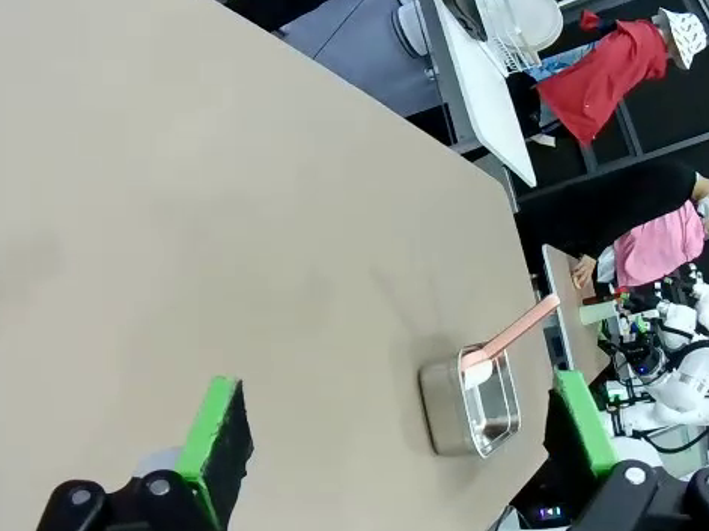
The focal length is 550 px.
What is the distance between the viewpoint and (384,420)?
518mm

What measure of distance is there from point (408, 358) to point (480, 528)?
0.832 feet

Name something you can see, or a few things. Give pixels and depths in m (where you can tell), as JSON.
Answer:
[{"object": "pan", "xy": [470, 403]}, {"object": "table", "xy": [134, 167], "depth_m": 0.344}]

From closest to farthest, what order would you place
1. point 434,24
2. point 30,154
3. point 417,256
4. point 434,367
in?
point 30,154 → point 434,367 → point 417,256 → point 434,24

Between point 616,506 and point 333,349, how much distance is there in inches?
15.84

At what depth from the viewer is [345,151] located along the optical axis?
23.56 inches

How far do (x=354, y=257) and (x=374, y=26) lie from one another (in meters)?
2.951

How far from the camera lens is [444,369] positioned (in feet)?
1.898

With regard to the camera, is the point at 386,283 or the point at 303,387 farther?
the point at 386,283

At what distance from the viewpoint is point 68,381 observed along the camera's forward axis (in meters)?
0.266

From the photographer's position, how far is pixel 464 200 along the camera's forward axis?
0.907 m

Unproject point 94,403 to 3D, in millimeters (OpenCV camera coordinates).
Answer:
(-146, 78, 276)

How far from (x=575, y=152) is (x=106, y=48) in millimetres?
4826

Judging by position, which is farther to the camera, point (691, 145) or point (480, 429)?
point (691, 145)

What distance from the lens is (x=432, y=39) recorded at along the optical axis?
4.227 ft

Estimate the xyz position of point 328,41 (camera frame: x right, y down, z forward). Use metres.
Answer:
(-0.138, -1.111, 2.560)

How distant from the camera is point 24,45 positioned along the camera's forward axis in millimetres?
281

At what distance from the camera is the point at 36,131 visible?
0.282 metres
